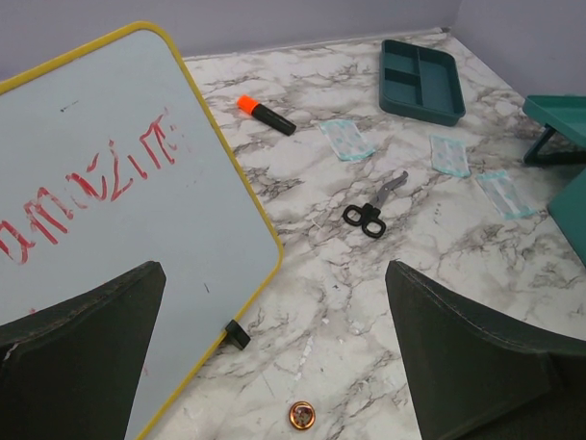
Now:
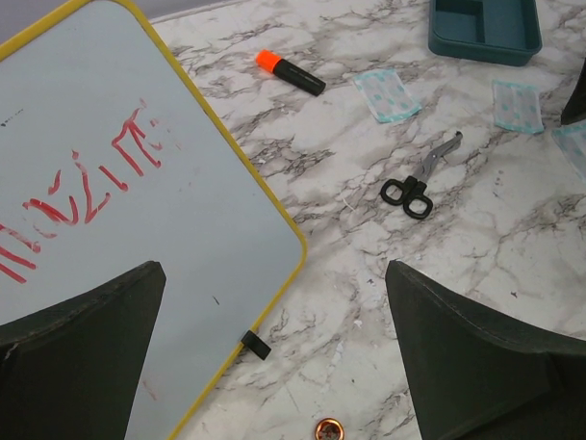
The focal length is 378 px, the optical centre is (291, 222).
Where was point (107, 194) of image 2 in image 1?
[131, 179]
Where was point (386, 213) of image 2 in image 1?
[347, 232]
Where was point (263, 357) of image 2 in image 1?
[241, 348]
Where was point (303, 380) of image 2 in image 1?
[278, 370]
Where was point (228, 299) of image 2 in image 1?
[216, 289]
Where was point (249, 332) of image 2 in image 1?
[233, 321]
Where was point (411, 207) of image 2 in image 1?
[368, 228]
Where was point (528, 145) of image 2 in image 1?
[459, 186]
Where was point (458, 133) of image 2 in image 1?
[404, 172]
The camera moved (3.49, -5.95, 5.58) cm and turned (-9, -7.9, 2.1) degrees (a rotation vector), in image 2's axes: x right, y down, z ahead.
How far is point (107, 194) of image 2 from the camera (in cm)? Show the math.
Same point in image 1: (131, 179)
Lens distortion: small
With the camera's turn undone = (131, 179) rotated by (9, 7.9, -2.1) degrees = (183, 126)
Shift in x = 183 - 107 = 76 px
Pixels from centre = 183 - 291 = -108 px
Depth = (focal length · move right - pixels from centre · move ahead) / shift = (378 · 3.49 - (-108) · 5.58) / 76 = (1319.22 - (-602.64)) / 76 = 1921.86 / 76 = 25.3 cm
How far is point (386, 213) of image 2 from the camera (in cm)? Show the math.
Same point in image 1: (347, 232)
Lens distortion: small
With the camera's turn undone = (347, 232) rotated by (9, 7.9, -2.1) degrees = (402, 168)
Shift in y = 168 - 213 = -45 px
Pixels from centre = 168 - 222 = -54 px
Depth = (focal length · move down - pixels from centre · move ahead) / shift = (378 · (-5.95) - (-54) · 5.58) / (-45) = (-2249.1 - (-301.32)) / (-45) = -1947.78 / (-45) = 43.3 cm
